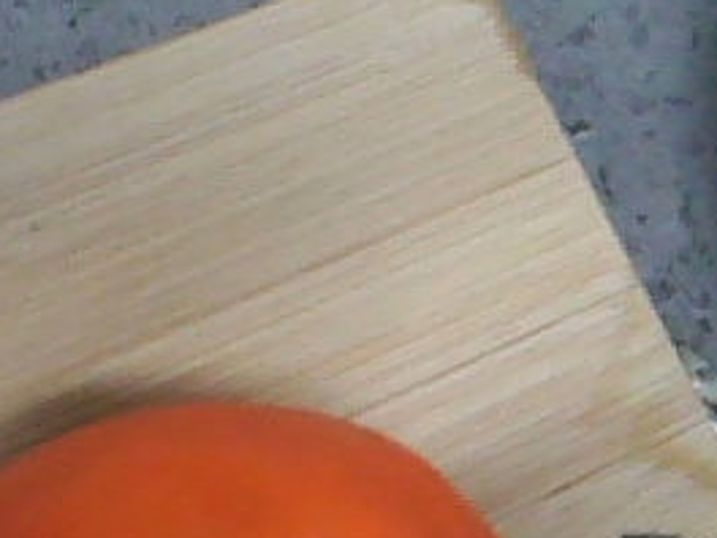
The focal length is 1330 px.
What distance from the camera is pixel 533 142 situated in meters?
0.18

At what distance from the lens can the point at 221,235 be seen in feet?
0.54

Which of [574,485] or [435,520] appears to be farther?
[574,485]

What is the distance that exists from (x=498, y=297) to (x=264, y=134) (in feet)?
0.12

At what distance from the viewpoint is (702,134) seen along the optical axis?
0.20 metres

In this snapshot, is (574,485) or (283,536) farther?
(574,485)

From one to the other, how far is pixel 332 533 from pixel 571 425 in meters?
0.07

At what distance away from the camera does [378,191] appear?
170 mm

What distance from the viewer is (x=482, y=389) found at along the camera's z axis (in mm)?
167

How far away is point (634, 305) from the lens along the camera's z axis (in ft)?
0.57

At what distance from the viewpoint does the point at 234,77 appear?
0.556 ft

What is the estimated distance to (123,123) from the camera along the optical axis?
6.49 inches

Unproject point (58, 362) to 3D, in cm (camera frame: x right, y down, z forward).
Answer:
(-3.6, 1.1, 15.7)

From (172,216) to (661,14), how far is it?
85 millimetres

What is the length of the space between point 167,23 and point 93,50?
11mm

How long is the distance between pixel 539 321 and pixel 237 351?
38 mm

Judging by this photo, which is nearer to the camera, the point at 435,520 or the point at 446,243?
the point at 435,520

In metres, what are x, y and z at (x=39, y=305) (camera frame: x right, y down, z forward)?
(-0.038, 0.004, 0.158)

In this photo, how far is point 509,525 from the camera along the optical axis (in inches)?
6.46

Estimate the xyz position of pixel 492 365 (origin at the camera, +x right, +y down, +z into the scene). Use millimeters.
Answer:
(17, 12, 168)
